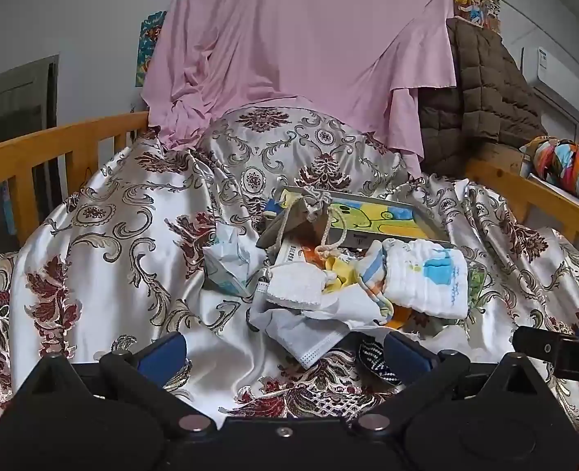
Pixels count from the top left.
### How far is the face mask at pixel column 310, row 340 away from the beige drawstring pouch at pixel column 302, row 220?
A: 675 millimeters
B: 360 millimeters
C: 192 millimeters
C: 192 millimeters

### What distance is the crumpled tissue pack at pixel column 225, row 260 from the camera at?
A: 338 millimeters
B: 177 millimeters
A: 338 millimeters

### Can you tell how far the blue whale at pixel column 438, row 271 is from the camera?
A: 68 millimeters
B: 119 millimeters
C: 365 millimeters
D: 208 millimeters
C: 365 millimeters

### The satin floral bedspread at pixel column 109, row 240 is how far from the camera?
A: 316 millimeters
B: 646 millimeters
A: 316 millimeters

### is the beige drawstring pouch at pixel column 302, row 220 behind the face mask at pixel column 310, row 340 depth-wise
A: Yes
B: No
A: Yes

